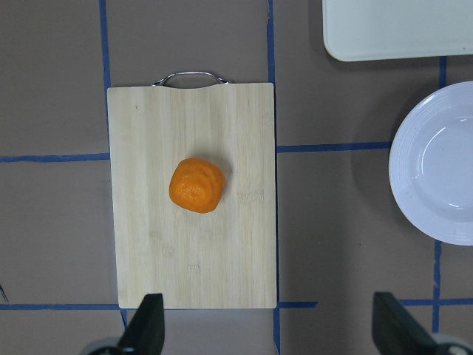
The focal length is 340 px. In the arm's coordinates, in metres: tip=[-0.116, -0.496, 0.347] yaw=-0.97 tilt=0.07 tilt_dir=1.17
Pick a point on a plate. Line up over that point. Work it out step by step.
Plate: at (431, 157)
Going straight down, the gripper lands at: (258, 205)
Offset right in the image ≈ 0.247 m
Offset up in the image ≈ 0.066 m
Image right, in the arm's axes = (cos(yaw), sin(yaw)) = (cos(-0.97), sin(-0.97)) = (0.565, -0.825)
Image up, in the arm's axes = (-sin(yaw), cos(yaw)) = (0.825, 0.565)
Move = offset right · image right + offset up · image up = 0.247 · (0.565, -0.825) + 0.066 · (0.825, 0.565) = (0.194, -0.166) m
Goal = tip + move = (-0.116, -0.496) + (0.194, -0.166) = (0.078, -0.662) m
Distance to move = √(0.194² + (-0.166)²) = 0.255 m
Lined up already (within 0.02 m)? 0.255 ≥ 0.02, so no
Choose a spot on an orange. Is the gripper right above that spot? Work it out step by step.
Orange: at (197, 180)
Going straight down, the gripper lands at: (258, 205)
Offset right in the image ≈ -0.077 m
Offset up in the image ≈ 0.042 m
Image right, in the arm's axes = (cos(yaw), sin(yaw)) = (cos(-0.97), sin(-0.97)) = (0.565, -0.825)
Image up, in the arm's axes = (-sin(yaw), cos(yaw)) = (0.825, 0.565)
Move = offset right · image right + offset up · image up = -0.077 · (0.565, -0.825) + 0.042 · (0.825, 0.565) = (-0.009, 0.087) m
Goal = tip + move = (-0.116, -0.496) + (-0.009, 0.087) = (-0.125, -0.409) m
Distance to move = √((-0.009)² + 0.087²) = 0.087 m
Lined up (within 0.02 m)? 0.087 ≥ 0.02, so no
